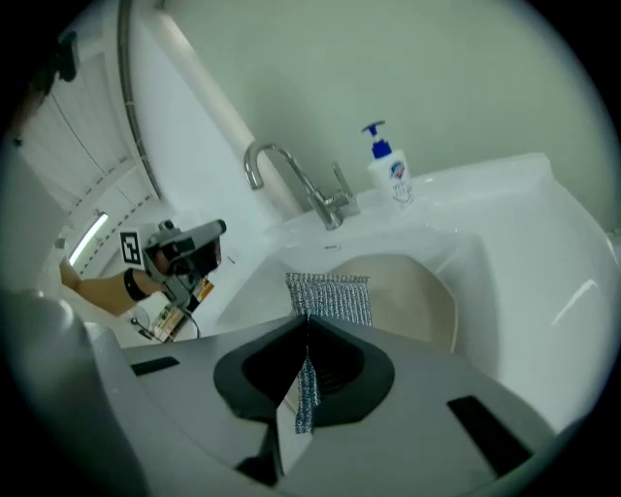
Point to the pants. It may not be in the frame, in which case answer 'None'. None
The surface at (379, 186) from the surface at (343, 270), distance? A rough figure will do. 22 centimetres.
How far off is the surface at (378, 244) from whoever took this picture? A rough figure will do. 28 centimetres.
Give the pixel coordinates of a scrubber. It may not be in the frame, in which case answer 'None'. (330, 296)
